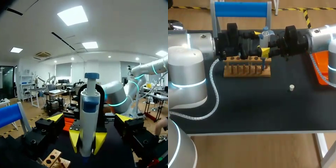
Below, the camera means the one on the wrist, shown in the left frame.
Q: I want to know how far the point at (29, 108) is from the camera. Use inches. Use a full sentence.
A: The depth of the point at (29, 108) is 95.4 in.
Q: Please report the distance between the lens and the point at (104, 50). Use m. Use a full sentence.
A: Along the camera's viewing axis, the point at (104, 50) is 3.432 m out.
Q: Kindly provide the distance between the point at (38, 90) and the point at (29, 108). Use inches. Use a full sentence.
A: Between the point at (38, 90) and the point at (29, 108), the distance is 36.6 in.
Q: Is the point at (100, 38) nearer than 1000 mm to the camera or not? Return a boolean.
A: False
